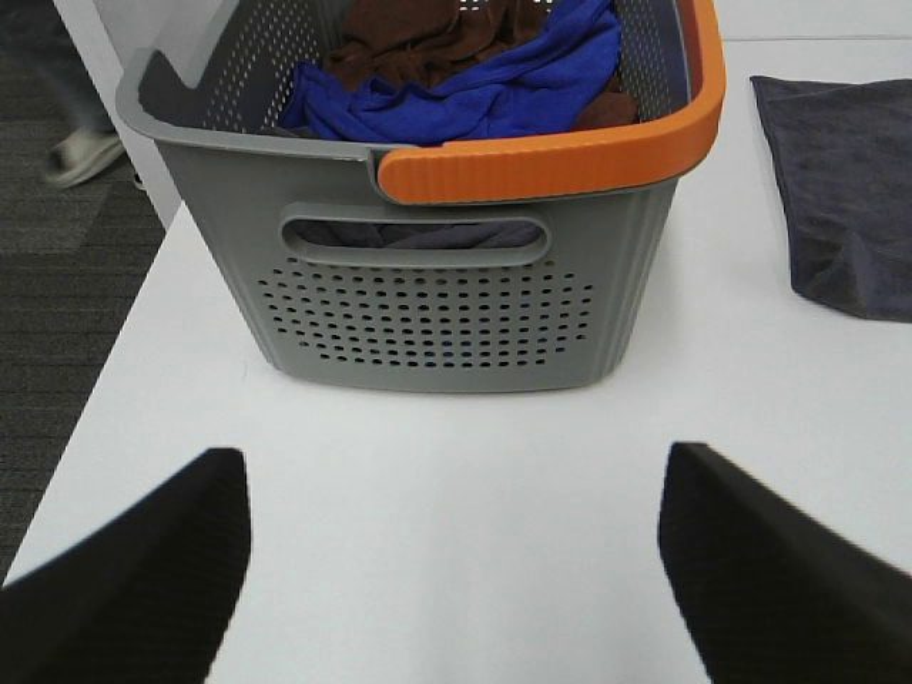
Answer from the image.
[INFO] depth reading for the grey basket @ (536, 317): 35.8 cm
[INFO] sideways offset of the grey basket from fingertips: right by 4.6 cm
